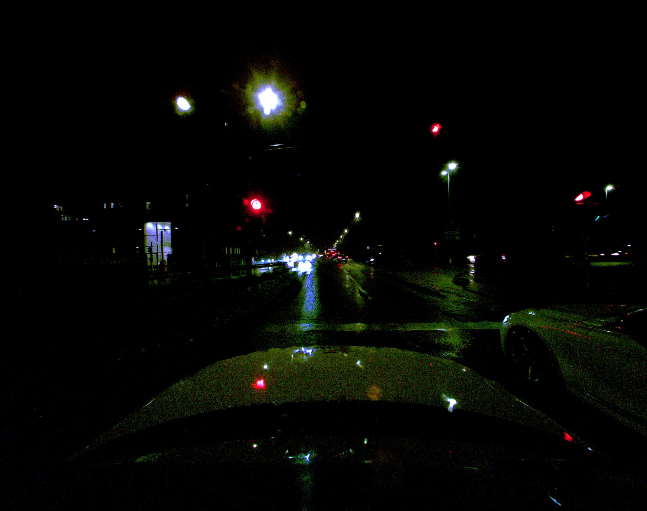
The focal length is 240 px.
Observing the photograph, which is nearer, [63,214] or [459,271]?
[63,214]

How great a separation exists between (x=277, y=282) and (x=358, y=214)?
44036 millimetres

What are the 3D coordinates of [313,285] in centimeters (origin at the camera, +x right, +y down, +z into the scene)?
(-74, 156, 1236)

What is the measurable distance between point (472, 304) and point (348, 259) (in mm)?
34187

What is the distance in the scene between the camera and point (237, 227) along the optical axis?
207 ft

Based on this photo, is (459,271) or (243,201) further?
(459,271)

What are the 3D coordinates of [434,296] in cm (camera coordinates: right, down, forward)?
(373, 147, 848)

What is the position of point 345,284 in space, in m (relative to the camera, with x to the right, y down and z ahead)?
(0.90, 1.54, 12.49)

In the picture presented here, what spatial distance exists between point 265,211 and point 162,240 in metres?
26.2

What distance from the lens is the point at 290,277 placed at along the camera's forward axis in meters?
14.2

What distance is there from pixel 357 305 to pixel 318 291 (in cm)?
298

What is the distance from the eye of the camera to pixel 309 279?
14.6m

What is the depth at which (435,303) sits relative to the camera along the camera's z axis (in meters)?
7.40

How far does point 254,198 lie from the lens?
8.81 metres

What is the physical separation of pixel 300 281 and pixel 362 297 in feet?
19.2

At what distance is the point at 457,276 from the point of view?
15261 mm

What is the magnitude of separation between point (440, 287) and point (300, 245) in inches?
1299

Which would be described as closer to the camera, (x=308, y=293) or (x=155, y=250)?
(x=308, y=293)

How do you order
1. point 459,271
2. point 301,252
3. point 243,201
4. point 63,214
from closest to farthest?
point 63,214 → point 243,201 → point 459,271 → point 301,252

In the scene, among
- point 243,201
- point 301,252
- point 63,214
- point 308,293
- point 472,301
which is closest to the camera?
point 63,214

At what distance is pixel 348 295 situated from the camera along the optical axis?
920 centimetres

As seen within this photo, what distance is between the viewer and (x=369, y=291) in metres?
10.1

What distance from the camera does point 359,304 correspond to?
24.7 feet
